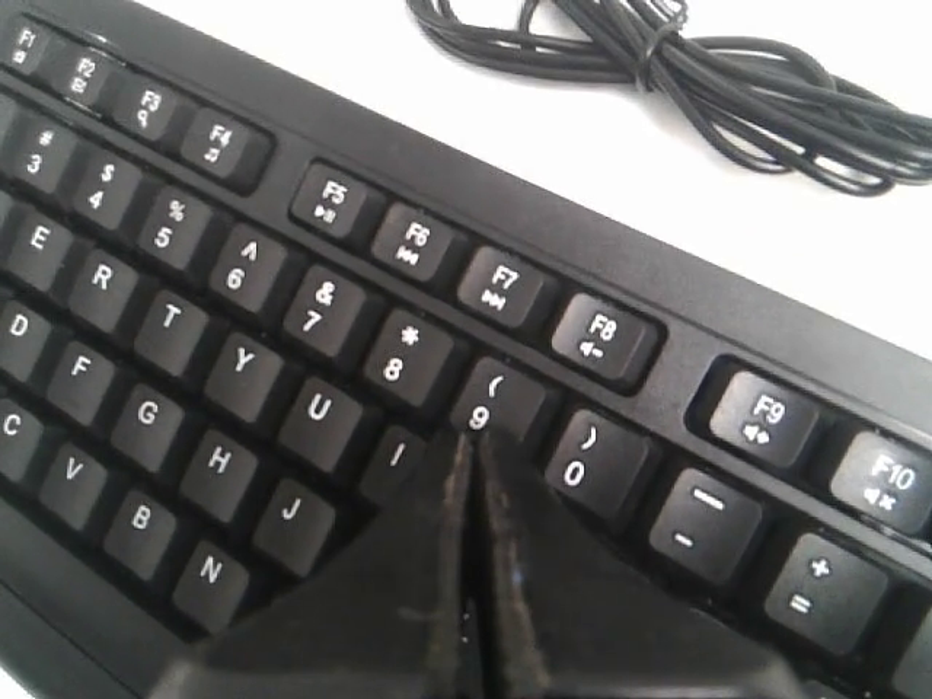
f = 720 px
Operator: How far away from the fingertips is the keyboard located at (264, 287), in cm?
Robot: 6.1 cm
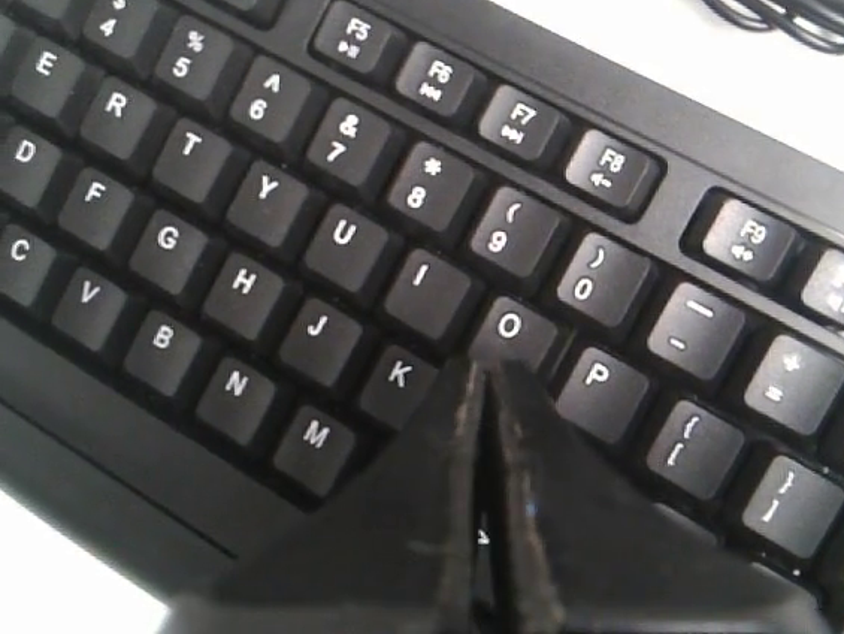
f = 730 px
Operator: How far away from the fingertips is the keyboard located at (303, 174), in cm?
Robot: 7.0 cm
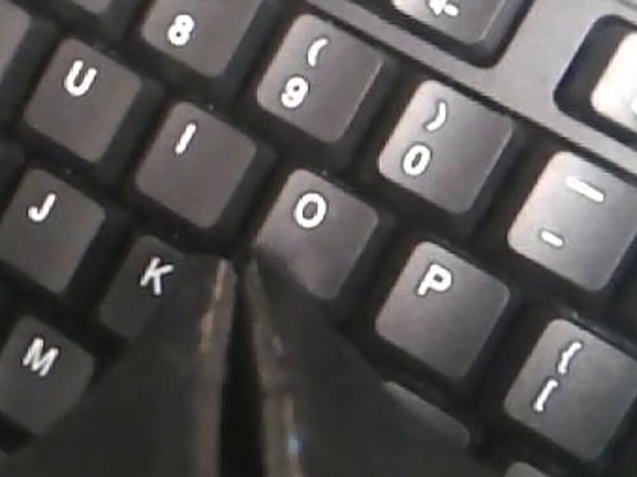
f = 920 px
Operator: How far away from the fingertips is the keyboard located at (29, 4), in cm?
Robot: 6.2 cm
